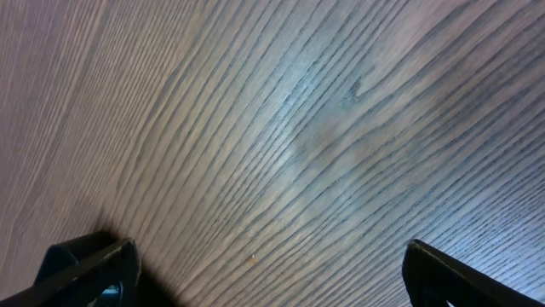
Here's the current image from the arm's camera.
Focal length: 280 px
<question>Find the distance between point (x=504, y=111) and the camera.</question>
<answer>14.9 cm</answer>
<question>Tell me how far into the scene point (x=183, y=12) sits, measured from the camera.</question>
<answer>20.7 cm</answer>
<question>I'm wondering how far point (x=504, y=111) is from point (x=511, y=240).</question>
<answer>7.6 cm</answer>
<question>For this image, determine the depth of point (x=524, y=43).</question>
<answer>14.0 cm</answer>
